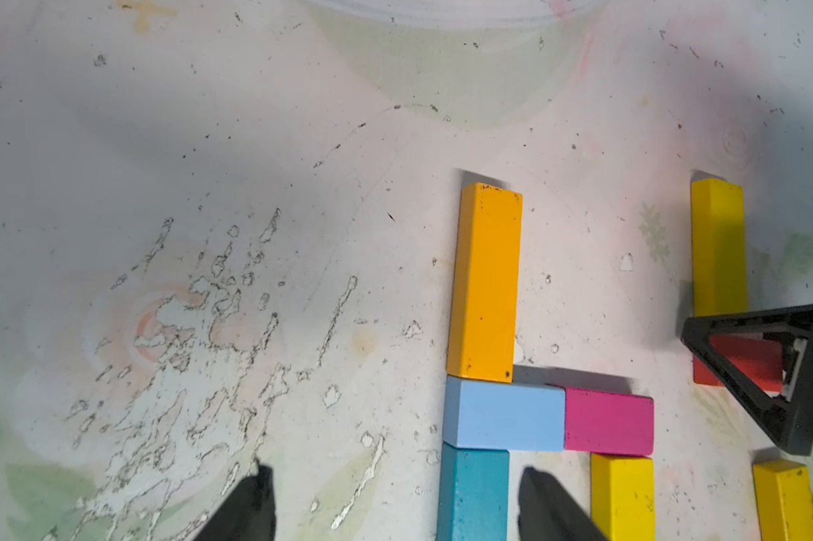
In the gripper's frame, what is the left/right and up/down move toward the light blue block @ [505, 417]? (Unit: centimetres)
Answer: 5.0 cm to the right / 8.7 cm down
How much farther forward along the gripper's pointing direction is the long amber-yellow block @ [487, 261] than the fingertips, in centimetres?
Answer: ~12.4 cm
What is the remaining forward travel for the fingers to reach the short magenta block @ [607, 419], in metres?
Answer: ~0.100 m
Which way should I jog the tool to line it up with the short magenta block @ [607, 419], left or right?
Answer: right
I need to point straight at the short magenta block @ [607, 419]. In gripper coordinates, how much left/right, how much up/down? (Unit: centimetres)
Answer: 10.8 cm to the right / 10.4 cm down
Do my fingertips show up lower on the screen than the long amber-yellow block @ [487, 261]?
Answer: yep
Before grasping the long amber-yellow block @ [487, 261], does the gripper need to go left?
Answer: nope
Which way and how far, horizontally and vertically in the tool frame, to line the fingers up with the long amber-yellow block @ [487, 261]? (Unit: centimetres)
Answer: 4.3 cm to the right / 3.0 cm down
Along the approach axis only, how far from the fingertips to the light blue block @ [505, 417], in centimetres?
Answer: ~8.7 cm
